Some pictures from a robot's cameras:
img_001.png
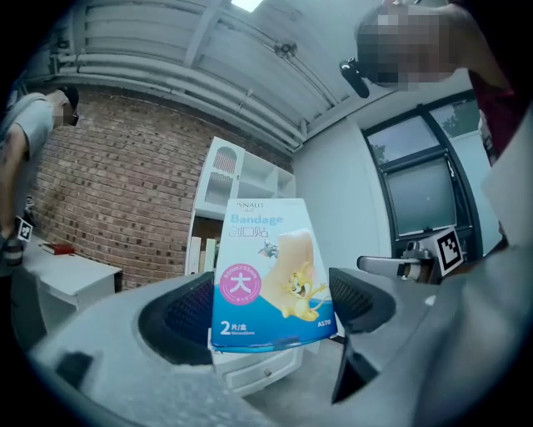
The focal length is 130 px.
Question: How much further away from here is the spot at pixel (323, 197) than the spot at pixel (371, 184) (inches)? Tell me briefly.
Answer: The spot at pixel (323, 197) is farther by 16.7 inches.

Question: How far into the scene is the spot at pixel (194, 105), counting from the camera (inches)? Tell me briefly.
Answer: 44.2 inches.

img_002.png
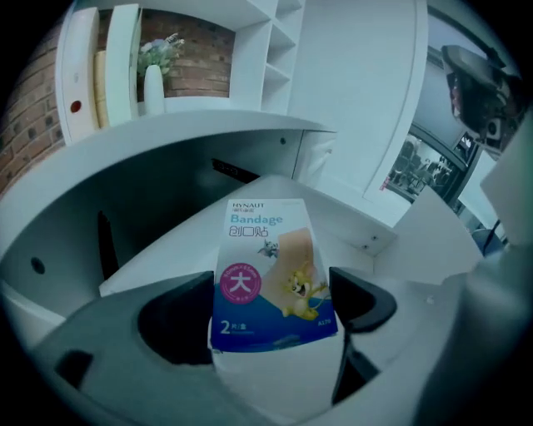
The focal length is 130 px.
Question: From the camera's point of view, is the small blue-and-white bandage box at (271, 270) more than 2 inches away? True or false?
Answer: True.

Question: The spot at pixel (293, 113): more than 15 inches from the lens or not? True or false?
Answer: True.

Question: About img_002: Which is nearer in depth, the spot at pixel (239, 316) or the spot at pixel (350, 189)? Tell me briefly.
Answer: That's the spot at pixel (239, 316).

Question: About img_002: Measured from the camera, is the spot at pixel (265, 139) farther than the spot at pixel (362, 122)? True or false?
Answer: False.

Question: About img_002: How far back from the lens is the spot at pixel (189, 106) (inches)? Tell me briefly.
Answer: The camera is 16.2 inches from the spot at pixel (189, 106).

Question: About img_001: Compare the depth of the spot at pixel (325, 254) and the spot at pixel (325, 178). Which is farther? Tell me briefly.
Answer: The spot at pixel (325, 178), it's more distant.

